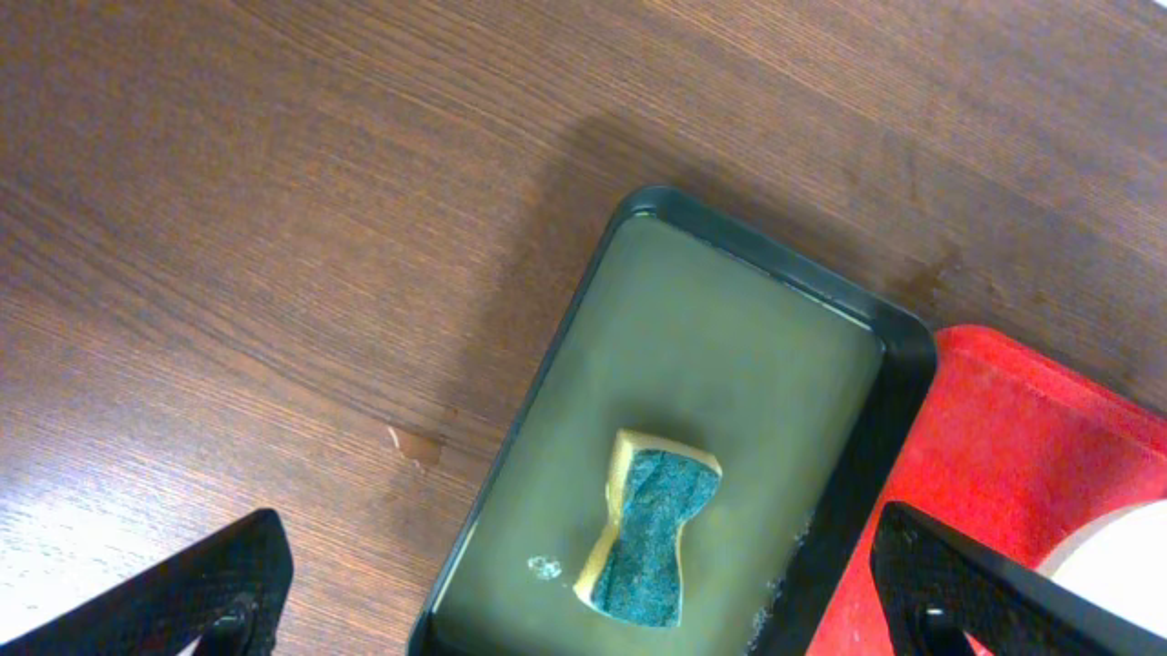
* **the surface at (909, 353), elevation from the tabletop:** 1.0 inches
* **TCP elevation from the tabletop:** 8.9 inches
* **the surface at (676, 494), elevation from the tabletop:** 1.1 inches
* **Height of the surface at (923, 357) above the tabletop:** 1.4 inches
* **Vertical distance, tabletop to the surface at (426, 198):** 0.0 inches
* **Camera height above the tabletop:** 12.7 inches
